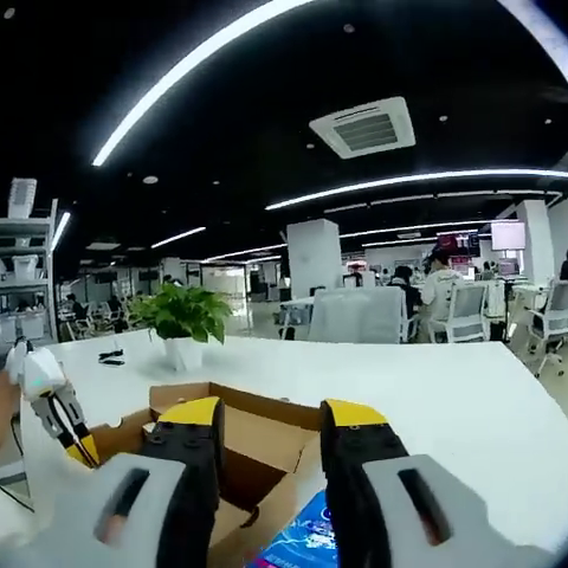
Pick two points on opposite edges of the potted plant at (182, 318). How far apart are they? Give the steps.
Actual size ≈ 25.4 cm
Edge pixels: (161, 338), (213, 292)
Size in the image = √((213 - 161)² + (338 - 292)²) = 69 px
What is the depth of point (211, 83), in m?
1.532
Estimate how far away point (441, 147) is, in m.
2.094
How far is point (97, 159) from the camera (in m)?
2.034
